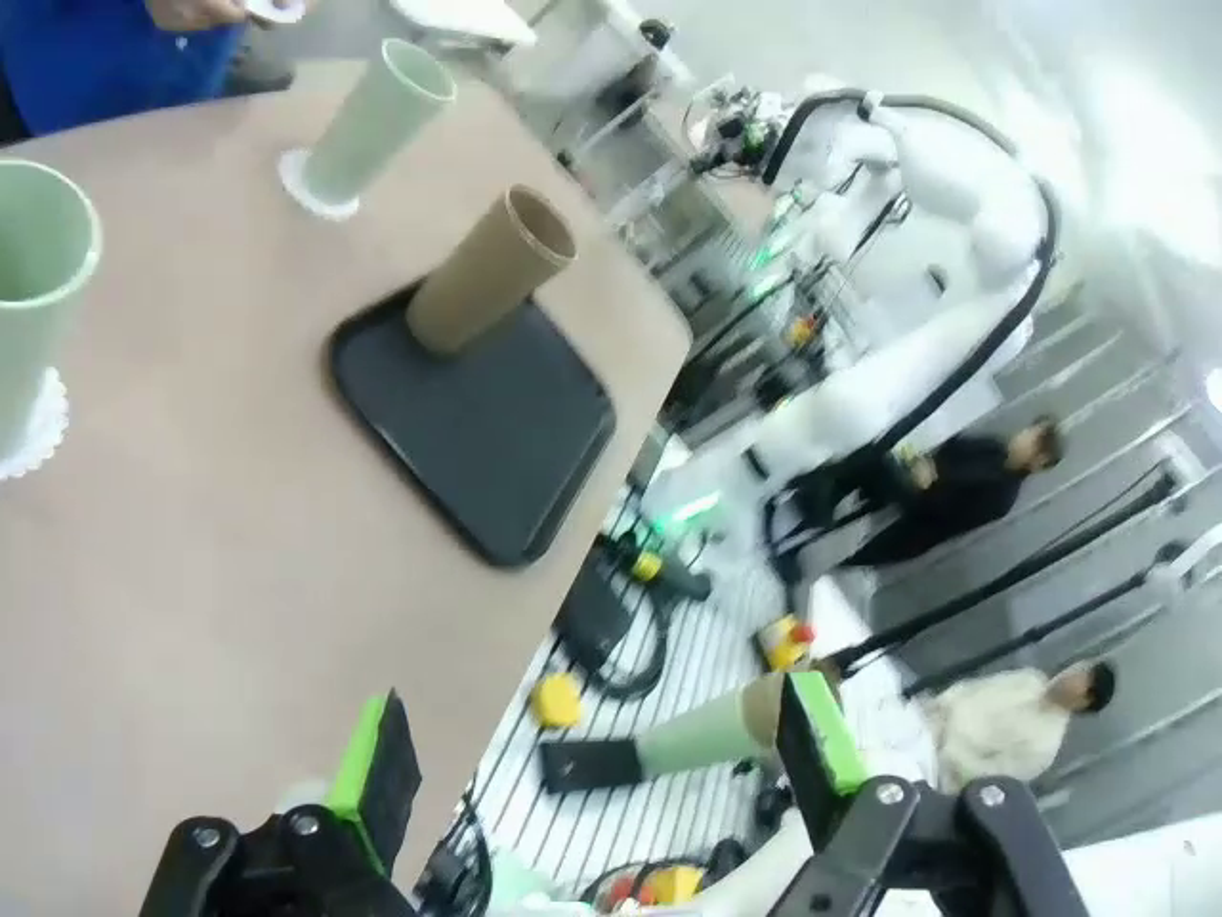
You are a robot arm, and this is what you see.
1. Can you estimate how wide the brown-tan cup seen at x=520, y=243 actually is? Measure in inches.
2.9 inches.
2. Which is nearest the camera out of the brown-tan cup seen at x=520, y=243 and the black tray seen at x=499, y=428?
The brown-tan cup.
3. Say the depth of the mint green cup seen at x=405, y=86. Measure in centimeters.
50.9 centimeters.
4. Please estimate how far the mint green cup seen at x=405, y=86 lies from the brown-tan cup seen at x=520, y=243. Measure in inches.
7.0 inches.
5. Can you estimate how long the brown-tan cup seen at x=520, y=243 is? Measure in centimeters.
16.9 centimeters.
